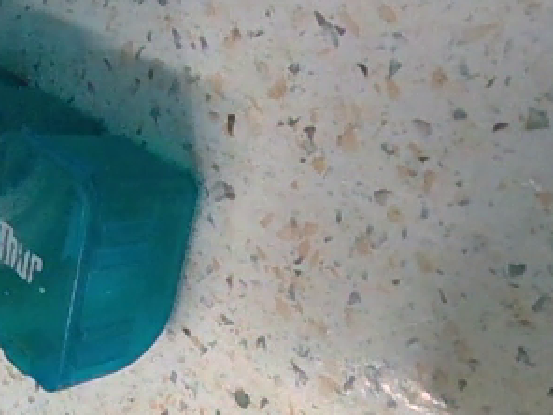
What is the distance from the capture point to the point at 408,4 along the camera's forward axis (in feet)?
0.335

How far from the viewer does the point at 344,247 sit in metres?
0.114

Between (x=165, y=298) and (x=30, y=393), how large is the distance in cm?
6.3

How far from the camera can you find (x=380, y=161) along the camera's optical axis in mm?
108

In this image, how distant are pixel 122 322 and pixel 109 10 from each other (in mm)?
60

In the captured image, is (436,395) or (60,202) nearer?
(436,395)

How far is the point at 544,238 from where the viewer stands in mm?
91

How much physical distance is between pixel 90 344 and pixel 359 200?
5.4 cm

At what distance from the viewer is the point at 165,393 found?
5.80 inches

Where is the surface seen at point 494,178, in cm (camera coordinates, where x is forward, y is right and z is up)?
(9.5, 2.9, 0.4)

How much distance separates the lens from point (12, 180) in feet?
0.441

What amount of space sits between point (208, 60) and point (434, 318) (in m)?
0.060

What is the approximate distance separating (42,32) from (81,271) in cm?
6.6

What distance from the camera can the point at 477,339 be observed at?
99mm

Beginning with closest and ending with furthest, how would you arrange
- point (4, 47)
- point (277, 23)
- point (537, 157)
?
point (537, 157) → point (277, 23) → point (4, 47)

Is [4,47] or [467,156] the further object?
[4,47]

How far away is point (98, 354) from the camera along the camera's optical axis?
133 mm

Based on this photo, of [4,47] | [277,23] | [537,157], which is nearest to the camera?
[537,157]

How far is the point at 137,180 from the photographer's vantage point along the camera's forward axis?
0.416 feet

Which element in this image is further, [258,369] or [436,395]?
[258,369]

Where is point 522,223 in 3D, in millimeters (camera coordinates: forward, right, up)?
(93, 32, -2)

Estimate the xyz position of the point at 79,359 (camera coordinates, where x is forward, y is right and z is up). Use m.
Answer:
(0.131, -0.032, -0.026)

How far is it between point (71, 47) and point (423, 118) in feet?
0.283
